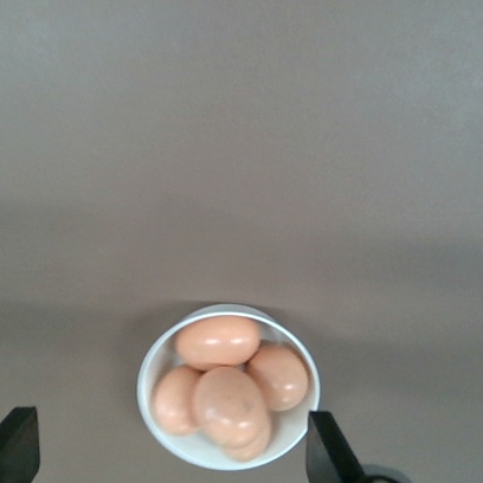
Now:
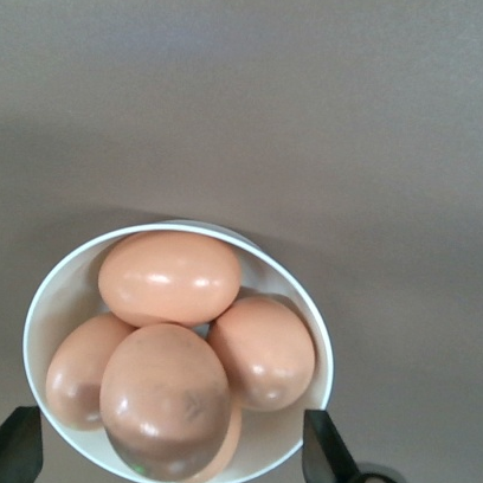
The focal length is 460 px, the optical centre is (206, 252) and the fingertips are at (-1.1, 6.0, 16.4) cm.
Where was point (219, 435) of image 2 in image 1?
[262, 423]
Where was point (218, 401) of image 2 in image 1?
[259, 404]
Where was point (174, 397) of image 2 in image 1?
[236, 404]
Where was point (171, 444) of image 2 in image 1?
[238, 430]
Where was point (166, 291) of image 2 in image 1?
[217, 348]
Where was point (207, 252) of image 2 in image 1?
[238, 323]
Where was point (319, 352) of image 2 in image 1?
[310, 373]
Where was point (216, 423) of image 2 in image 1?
[259, 416]
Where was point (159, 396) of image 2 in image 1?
[227, 405]
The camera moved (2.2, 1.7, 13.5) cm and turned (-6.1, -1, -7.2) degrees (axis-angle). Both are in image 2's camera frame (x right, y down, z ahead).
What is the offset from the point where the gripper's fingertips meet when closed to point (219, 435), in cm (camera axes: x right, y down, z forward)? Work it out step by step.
In image 1: (262, 423)
Lens distortion: small
With the camera's turn undone = (262, 423) rotated by (6.1, 1, 7.2) degrees = (250, 375)
Parallax in y = 375 - 435 = -60 px
Pixels from centre = 375 - 252 = 123 px
Depth = (focal length * move down - pixels from centre * move ahead) / parallax = (460 * 1.7 - 123 * 13.5) / (-60) = (782 - 1660.5) / (-60) = -878.5 / (-60) = 14.6 cm
Right of the camera = (x - centre x) * depth / focal length = (219 - 206) * 14.6 / 460 = 0.4 cm
Down from the camera = (y - centre y) * depth / focal length = (435 - 252) * 14.6 / 460 = 5.8 cm
From the fingertips = (right, down, depth) - fingertips = (0.4, 5.8, 14.6) - (-1.1, 6.0, 16.4) = (1.5, -0.2, -1.8) cm
If I closed now, would that point be between the fingertips? yes
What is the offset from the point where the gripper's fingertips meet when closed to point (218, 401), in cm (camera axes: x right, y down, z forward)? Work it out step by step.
In image 1: (259, 404)
Lens distortion: small
With the camera's turn undone = (259, 404) rotated by (6.1, 1, 7.2) degrees = (250, 357)
Parallax in y = 357 - 401 = -44 px
Pixels from centre = 357 - 252 = 105 px
Depth = (focal length * move down - pixels from centre * move ahead) / parallax = (460 * 1.7 - 105 * 13.5) / (-44) = (782 - 1417.5) / (-44) = -635.5 / (-44) = 14.4 cm
Right of the camera = (x - centre x) * depth / focal length = (218 - 206) * 14.4 / 460 = 0.4 cm
Down from the camera = (y - centre y) * depth / focal length = (401 - 252) * 14.4 / 460 = 4.7 cm
From the fingertips = (right, down, depth) - fingertips = (0.4, 4.7, 14.4) - (-1.1, 6.0, 16.4) = (1.5, -1.3, -2.0) cm
If I closed now, would that point be between the fingertips? maybe
